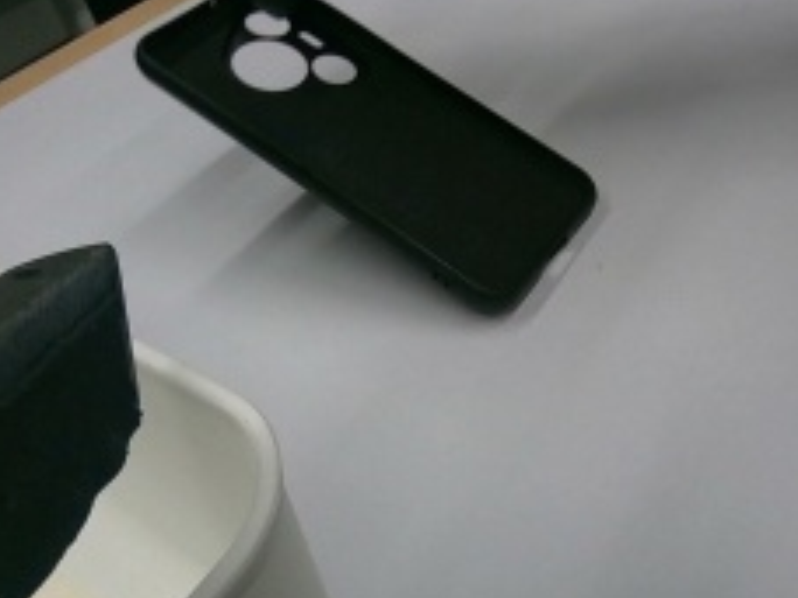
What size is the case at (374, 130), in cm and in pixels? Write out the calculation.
True span: about 16.5 cm
Edges: (197, 8), (554, 255)
Span in pixels = sqrt((554 - 197)^2 + (255 - 8)^2) = 434 px
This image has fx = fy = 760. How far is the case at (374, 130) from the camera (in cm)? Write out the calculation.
Distance from the camera = focal length * true span / span in pixels = 760 * 16.5 / 434 = 28.9 cm
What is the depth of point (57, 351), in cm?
7.9
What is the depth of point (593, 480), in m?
0.20
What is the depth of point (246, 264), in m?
0.30
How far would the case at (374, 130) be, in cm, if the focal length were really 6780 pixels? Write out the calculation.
Distance from the camera = focal length * true span / span in pixels = 6780 * 16.5 / 434 = 257.8 cm
